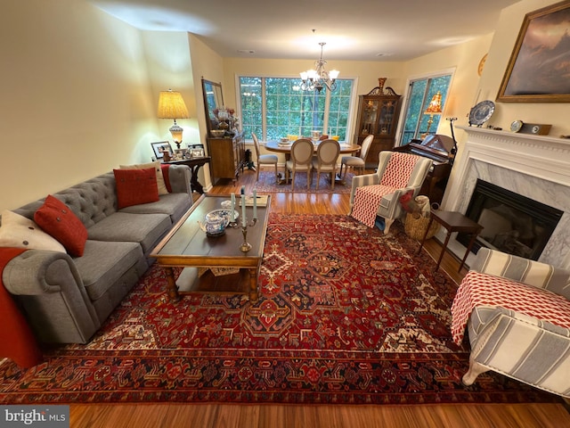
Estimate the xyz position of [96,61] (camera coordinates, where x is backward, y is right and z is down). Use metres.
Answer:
(-2.63, -2.09, -1.68)

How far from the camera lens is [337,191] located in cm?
445

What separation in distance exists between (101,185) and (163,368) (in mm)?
1929

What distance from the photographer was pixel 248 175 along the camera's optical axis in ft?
17.6

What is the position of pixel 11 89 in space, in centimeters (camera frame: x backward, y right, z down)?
(-181, -209, -95)

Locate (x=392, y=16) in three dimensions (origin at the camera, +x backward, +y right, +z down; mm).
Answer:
(-2633, 1187, -2182)

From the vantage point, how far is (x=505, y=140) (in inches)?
84.0

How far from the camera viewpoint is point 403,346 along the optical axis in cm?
159

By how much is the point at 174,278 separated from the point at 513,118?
321cm

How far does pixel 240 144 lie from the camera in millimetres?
5145

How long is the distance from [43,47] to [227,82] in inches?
154

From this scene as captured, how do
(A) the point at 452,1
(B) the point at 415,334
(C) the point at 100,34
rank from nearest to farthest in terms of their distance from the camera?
1. (B) the point at 415,334
2. (A) the point at 452,1
3. (C) the point at 100,34

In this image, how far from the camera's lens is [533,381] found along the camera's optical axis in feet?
3.90

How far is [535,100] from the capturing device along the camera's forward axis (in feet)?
6.27

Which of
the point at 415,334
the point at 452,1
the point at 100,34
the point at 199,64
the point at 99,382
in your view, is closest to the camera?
the point at 99,382

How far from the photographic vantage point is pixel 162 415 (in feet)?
4.03

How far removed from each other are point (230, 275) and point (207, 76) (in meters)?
3.90

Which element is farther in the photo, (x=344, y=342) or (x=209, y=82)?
(x=209, y=82)

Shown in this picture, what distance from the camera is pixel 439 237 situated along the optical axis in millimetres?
2875

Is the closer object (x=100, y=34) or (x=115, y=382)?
(x=115, y=382)

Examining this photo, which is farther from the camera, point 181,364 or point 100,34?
point 100,34

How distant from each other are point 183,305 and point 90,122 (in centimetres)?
226

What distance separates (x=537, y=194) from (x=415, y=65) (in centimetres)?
427
